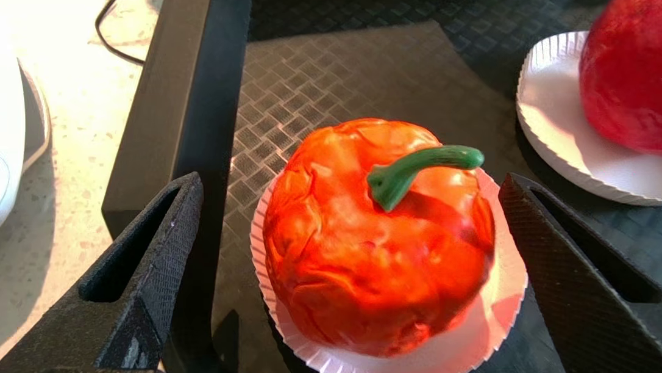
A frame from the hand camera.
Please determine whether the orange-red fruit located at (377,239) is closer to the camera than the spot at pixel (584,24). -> Yep.
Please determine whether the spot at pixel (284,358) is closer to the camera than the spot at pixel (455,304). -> Nope.
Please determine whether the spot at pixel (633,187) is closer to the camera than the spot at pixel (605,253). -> Nope.
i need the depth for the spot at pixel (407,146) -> 12 cm.
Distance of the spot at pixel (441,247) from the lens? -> 10 cm.
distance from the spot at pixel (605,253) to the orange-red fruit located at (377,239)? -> 5 cm.
